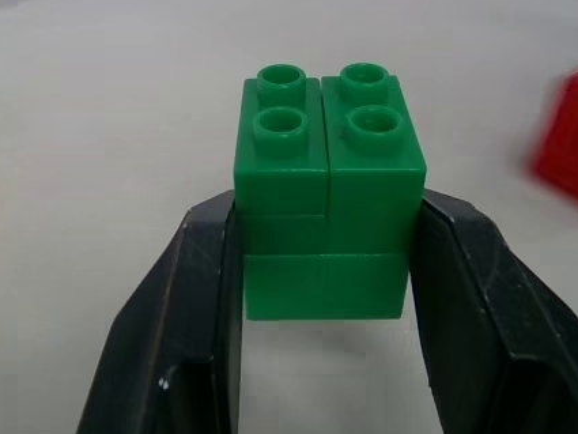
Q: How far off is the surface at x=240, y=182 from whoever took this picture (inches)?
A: Estimated at 3.5 inches.
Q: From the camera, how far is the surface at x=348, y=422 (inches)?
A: I'd estimate 4.0 inches.
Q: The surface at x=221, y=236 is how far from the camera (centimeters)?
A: The depth is 7.9 centimeters.
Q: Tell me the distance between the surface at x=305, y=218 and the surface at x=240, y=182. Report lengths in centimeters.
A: Looks like 1.3 centimeters.
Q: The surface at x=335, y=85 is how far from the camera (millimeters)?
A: Around 105 millimeters.
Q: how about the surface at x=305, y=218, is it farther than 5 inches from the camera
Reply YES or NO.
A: NO
